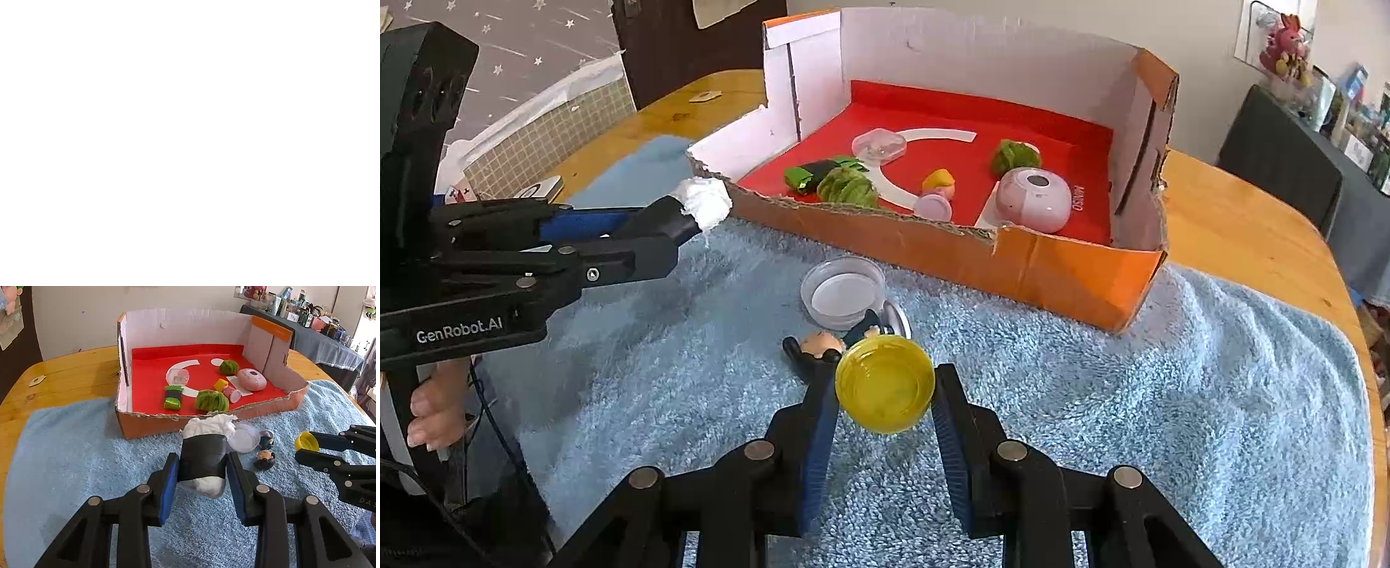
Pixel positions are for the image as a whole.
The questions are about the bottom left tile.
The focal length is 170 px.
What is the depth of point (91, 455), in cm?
16.8
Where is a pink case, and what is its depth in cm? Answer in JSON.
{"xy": [251, 380], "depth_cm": 27.6}
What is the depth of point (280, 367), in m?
0.301
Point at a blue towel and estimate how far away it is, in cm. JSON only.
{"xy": [92, 443], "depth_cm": 17.9}
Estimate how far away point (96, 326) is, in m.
1.039
